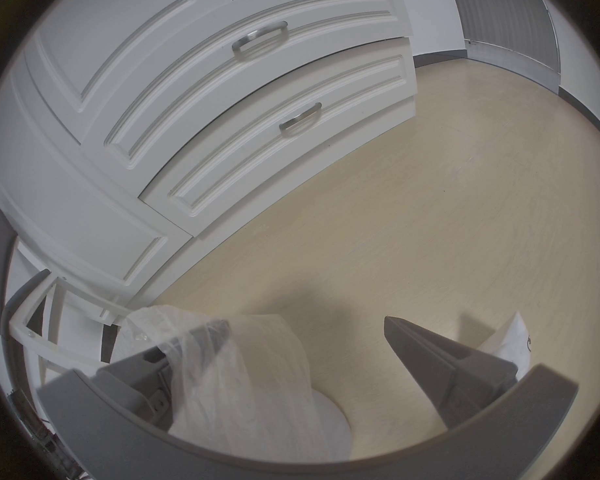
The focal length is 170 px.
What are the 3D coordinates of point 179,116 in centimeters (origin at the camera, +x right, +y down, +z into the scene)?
(-22.1, -22.3, 22.3)

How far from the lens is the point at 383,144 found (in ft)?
1.352

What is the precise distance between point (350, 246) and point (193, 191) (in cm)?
36.5

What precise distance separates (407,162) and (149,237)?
693 millimetres

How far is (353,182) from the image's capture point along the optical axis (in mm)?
387

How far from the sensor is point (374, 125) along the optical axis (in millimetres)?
405

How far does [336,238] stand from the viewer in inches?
13.03

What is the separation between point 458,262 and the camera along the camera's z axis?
0.205 metres

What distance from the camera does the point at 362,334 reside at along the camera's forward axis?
225 millimetres

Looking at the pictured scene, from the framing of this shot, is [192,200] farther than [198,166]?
Yes

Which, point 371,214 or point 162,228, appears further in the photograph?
point 162,228

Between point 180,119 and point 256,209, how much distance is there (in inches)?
11.31

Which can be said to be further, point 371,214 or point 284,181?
point 284,181

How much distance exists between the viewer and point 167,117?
215 mm

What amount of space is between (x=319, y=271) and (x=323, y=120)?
341mm

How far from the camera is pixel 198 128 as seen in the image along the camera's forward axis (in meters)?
0.255

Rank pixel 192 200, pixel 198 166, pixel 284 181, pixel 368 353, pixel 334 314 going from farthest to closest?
pixel 284 181 → pixel 192 200 → pixel 198 166 → pixel 334 314 → pixel 368 353

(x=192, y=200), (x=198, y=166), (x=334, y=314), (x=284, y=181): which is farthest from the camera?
(x=284, y=181)

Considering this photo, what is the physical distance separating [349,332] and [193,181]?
427 millimetres

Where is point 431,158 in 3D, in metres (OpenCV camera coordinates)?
(0.319, -0.196, 0.319)

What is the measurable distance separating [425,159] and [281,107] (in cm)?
35.6

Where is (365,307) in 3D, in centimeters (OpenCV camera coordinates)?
(10.1, 10.5, 24.4)

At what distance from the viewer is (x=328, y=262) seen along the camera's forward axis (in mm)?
312
